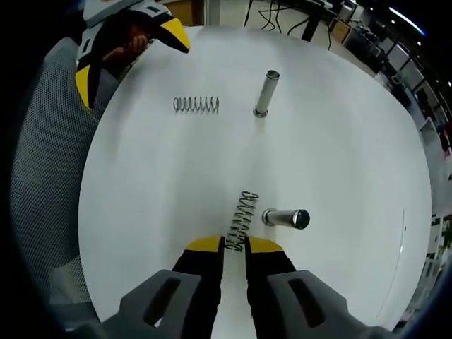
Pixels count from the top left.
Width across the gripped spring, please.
17mm
